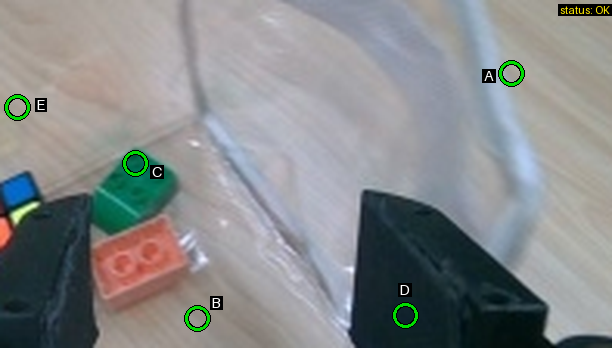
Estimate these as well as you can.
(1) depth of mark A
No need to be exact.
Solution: 45 centimeters
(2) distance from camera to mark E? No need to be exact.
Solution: 41 centimeters
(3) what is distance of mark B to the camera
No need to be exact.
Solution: 35 centimeters
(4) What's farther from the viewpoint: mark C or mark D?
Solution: mark C
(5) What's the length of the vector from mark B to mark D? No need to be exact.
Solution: 28 centimeters
